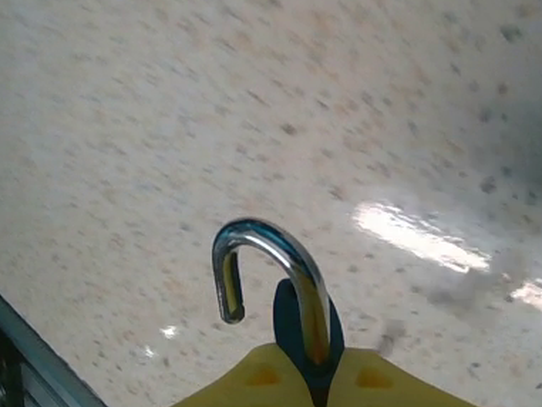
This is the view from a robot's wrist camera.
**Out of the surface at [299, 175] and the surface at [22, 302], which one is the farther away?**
Given the surface at [299, 175] and the surface at [22, 302], the farther one from the lens is the surface at [22, 302].

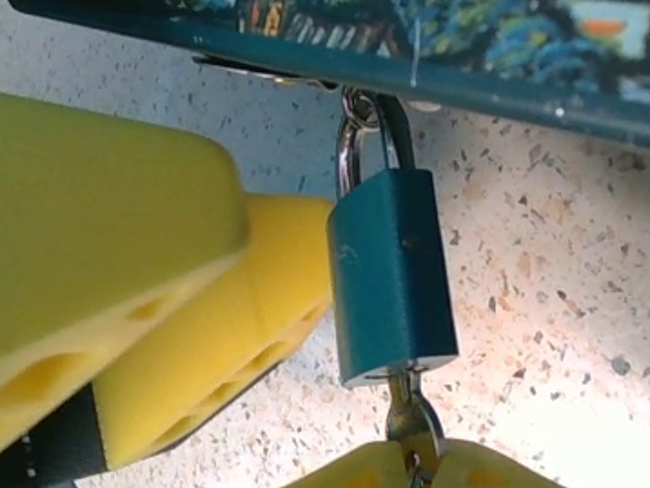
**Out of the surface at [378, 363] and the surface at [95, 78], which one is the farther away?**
Given the surface at [378, 363] and the surface at [95, 78], the farther one from the lens is the surface at [95, 78].

